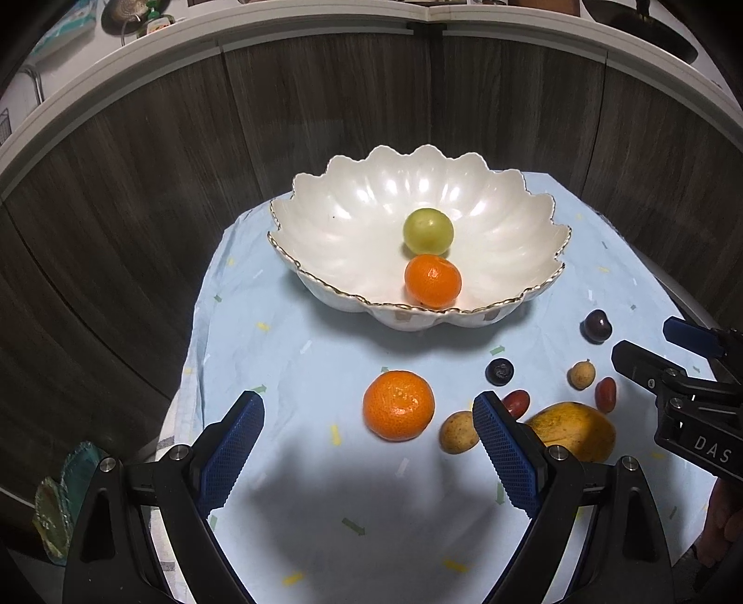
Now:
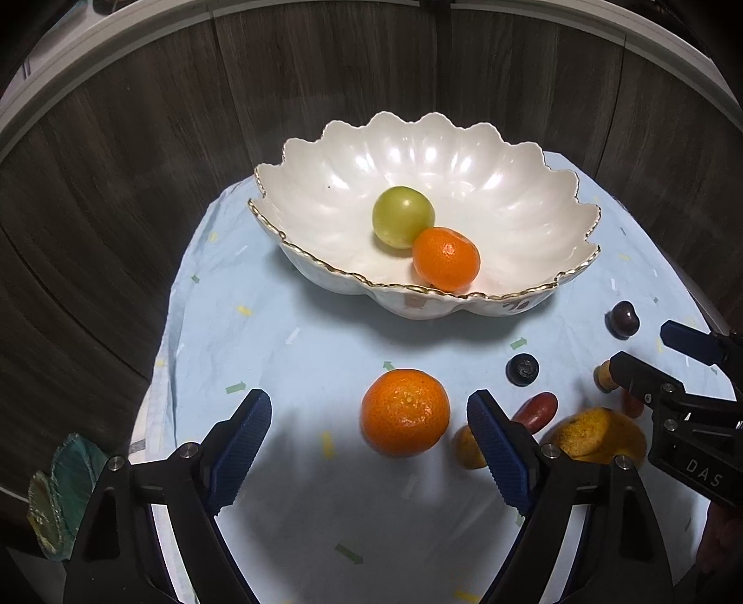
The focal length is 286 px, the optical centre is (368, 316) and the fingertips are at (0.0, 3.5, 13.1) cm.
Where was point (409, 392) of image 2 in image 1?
[399, 387]
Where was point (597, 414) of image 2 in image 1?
[564, 406]
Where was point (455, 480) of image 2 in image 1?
[441, 462]
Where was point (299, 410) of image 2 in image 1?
[311, 407]
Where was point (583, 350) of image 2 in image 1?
[557, 354]
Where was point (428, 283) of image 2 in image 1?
[417, 301]
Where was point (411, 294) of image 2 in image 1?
[399, 310]
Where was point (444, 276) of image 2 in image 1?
[428, 295]
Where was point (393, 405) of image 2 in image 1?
[387, 397]
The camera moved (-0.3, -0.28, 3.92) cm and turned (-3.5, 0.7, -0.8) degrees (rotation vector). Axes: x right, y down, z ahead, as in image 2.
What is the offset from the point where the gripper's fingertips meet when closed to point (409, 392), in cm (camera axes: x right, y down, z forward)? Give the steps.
Same point in image 1: (399, 387)
Lens distortion: small
With the camera's turn undone = (399, 387) rotated by (3.5, -0.7, 0.8) degrees = (394, 369)
Parallax in y = 369 - 392 = -23 px
Pixels from centre = 369 - 316 = 53 px
Depth = (focal length · move down - pixels from centre · move ahead) / parallax = (286 · (-0.28) - 53 · 3.92) / (-23) = (-80.08 - 207.76) / (-23) = -287.84 / (-23) = 12.5 cm
Right of the camera = (x - centre x) · depth / focal length = (409 - 368) · 12.5 / 286 = 1.8 cm
Down from the camera = (y - centre y) · depth / focal length = (392 - 316) · 12.5 / 286 = 3.3 cm
Offset = (right, down, depth) - fingertips = (1.8, 3.3, 12.5) - (0.0, 3.5, 13.1) = (1.8, -0.2, -0.6) cm
If I closed now, would that point be between the fingertips? yes
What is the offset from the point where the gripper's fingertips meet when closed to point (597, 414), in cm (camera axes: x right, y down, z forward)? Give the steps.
Same point in image 1: (564, 406)
Lens distortion: too large to triangulate
Depth ≈ 11.5 cm
Right of the camera ≈ 12.9 cm
Down from the camera ≈ 5.5 cm
Offset = (right, down, depth) - fingertips = (12.9, 5.5, 11.5) - (0.0, 3.5, 13.1) = (12.9, 2.0, -1.6) cm
If I closed now, would that point be between the fingertips? no
